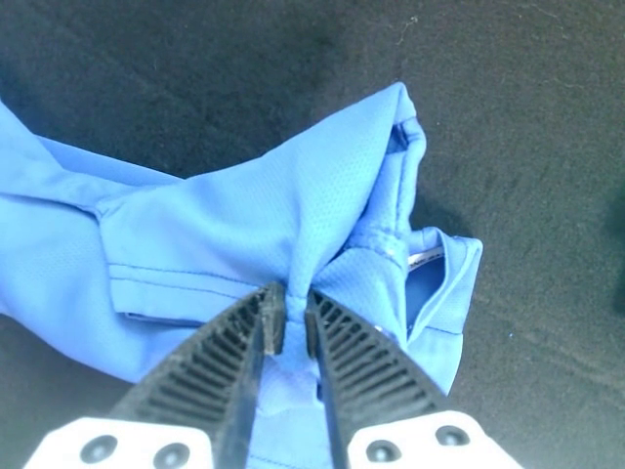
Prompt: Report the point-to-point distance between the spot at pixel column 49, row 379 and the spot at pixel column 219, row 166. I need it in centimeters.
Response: About 12.9 cm

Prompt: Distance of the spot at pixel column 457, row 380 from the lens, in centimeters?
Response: About 22.4 cm

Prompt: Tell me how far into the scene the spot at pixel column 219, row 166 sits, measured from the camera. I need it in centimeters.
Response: About 21.1 cm

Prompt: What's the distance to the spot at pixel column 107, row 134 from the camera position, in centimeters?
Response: About 20.7 cm

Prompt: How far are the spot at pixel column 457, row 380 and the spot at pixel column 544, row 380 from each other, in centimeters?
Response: About 4.6 cm

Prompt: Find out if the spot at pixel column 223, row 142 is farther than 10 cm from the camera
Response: Yep

